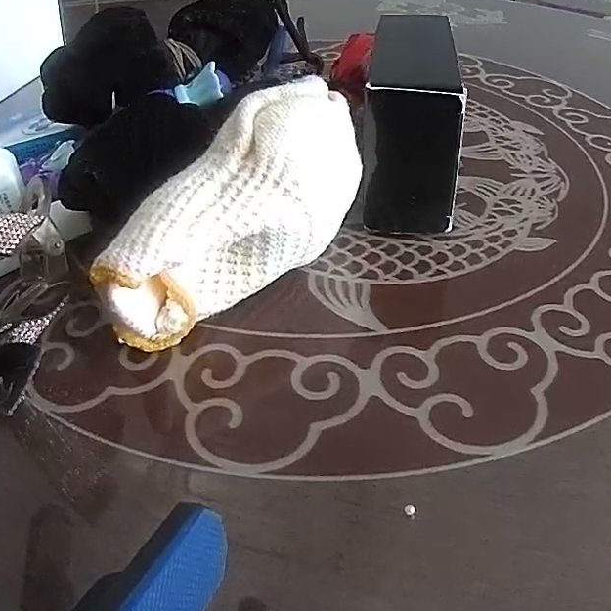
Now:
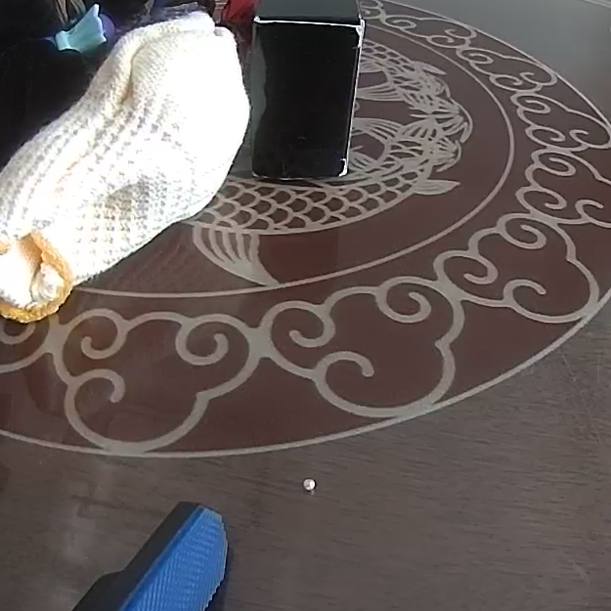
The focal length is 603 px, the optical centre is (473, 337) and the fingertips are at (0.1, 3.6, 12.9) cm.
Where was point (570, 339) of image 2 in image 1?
out of view
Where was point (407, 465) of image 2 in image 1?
[498, 498]
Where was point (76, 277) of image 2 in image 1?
[199, 313]
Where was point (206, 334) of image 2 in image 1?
[320, 372]
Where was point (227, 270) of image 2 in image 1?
[340, 315]
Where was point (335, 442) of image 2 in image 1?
[436, 474]
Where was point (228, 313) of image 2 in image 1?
[340, 354]
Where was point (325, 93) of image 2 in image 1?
[432, 156]
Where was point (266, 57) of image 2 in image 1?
[377, 119]
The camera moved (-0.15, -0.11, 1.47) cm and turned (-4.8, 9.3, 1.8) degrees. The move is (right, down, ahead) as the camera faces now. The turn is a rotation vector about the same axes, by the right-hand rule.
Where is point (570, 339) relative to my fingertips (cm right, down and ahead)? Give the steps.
In image 1: out of view, so can't triangulate
Depth by eye ≈ 17.4 cm
Right of the camera = (x − centre x) × depth ÷ focal length = (570 − 473) × 17.4 ÷ 603 = 2.8 cm
Down from the camera = (y − centre y) × depth ÷ focal length = (339 − 337) × 17.4 ÷ 603 = 0.1 cm
From the fingertips = (right, down, depth) − fingertips = (2.8, 0.1, 17.4) − (0.1, 3.6, 12.9) = (2.7, -3.5, 4.5) cm
Between the fingers? no
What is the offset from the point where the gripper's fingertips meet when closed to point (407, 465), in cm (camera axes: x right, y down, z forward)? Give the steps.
In image 1: (498, 498)
Lens distortion: too large to triangulate
Depth by eye ≈ 13.5 cm
Right of the camera = (x − centre x) × depth ÷ focal length = (407 − 473) × 13.5 ÷ 603 = -1.5 cm
Down from the camera = (y − centre y) × depth ÷ focal length = (465 − 337) × 13.5 ÷ 603 = 2.9 cm
From the fingertips = (right, down, depth) − fingertips = (-1.5, 2.9, 13.5) − (0.1, 3.6, 12.9) = (-1.6, -0.7, 0.6) cm
Between the fingers? maybe
